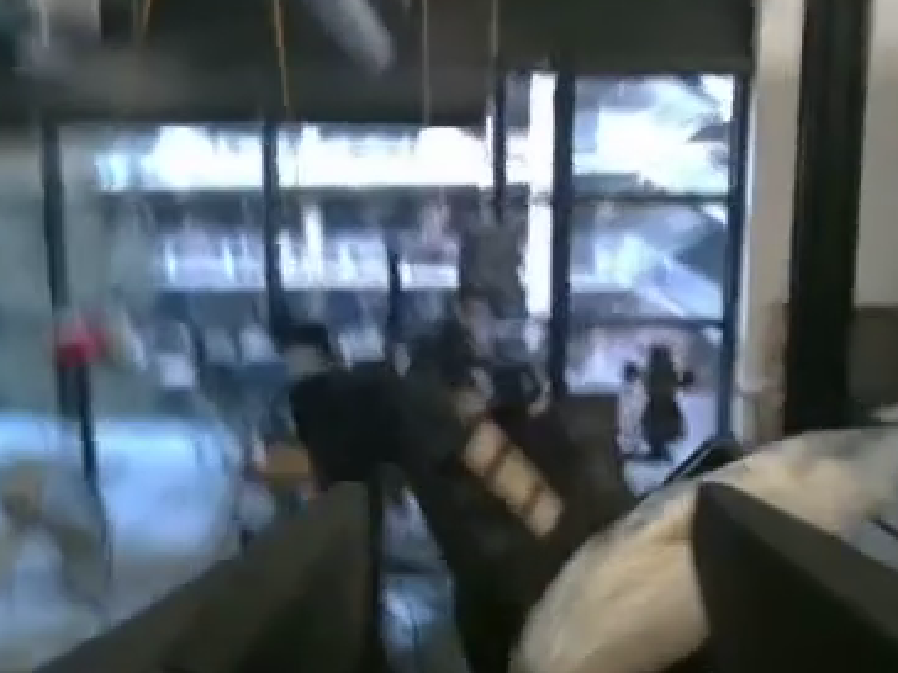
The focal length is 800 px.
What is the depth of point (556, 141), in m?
3.997
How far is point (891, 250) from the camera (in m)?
4.094
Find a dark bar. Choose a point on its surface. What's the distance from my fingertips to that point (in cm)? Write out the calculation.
Where the fingertips would meet: pixel (545, 519), depth: about 11.0 cm
Dark bar: pixel (837, 35), depth: about 51.5 cm
Ahead = object depth - fingertip depth = 51.5 - 11.0 = 40.5 cm
Right of the fingertips: about 22.8 cm
Down from the fingertips: about -24.3 cm
Straight-line distance = sqrt(ahead^2 + right^2 + down^2) = sqrt(40.5^2 + 22.8^2 + (-24.3)^2) = 52.4 cm
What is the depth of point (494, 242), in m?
4.044
